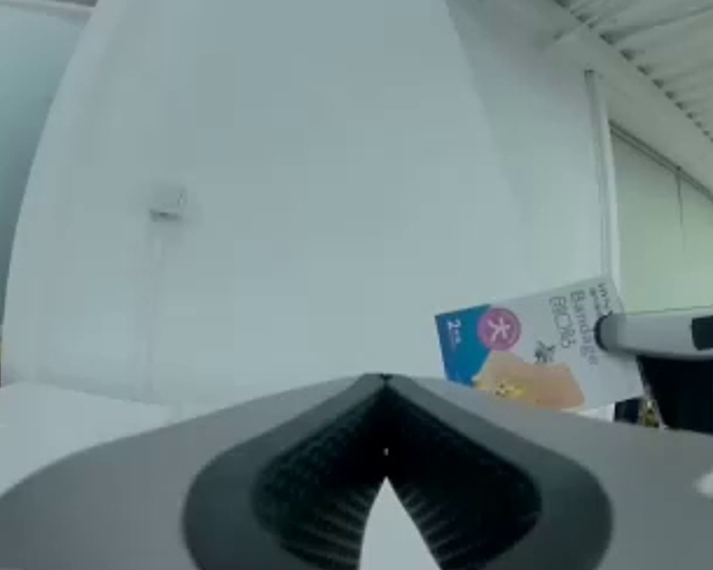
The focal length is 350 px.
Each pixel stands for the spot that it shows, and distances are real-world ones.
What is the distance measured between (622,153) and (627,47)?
2.538 ft

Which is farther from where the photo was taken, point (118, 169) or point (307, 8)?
point (307, 8)

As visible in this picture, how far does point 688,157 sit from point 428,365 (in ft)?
10.921

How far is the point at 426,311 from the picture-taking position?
45.79 inches

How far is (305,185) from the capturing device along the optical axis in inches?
39.47

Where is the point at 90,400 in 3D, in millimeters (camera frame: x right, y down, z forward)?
(-630, 303, 754)

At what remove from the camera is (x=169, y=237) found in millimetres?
873

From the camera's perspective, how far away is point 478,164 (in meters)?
1.249

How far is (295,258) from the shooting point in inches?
39.34

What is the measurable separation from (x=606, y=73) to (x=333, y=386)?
257.9 centimetres

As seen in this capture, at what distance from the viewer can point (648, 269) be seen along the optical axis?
213.3 centimetres

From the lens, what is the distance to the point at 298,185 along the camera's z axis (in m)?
0.994

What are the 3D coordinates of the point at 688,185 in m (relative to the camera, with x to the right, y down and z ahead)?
(3.327, -0.819, 2.596)

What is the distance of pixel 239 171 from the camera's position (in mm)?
931

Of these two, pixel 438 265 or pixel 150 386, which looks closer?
pixel 150 386

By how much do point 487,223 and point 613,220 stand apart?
94.0 centimetres

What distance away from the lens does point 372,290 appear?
1091mm

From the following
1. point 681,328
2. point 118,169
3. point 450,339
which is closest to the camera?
point 681,328

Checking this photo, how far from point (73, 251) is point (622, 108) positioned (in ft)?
10.173

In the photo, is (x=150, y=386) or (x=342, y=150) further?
(x=342, y=150)

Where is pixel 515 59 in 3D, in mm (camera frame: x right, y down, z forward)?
(773, -1064, 1366)

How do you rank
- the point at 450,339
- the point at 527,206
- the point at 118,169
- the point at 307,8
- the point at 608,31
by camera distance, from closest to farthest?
the point at 450,339, the point at 118,169, the point at 307,8, the point at 527,206, the point at 608,31

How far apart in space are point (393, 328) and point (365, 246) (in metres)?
0.272
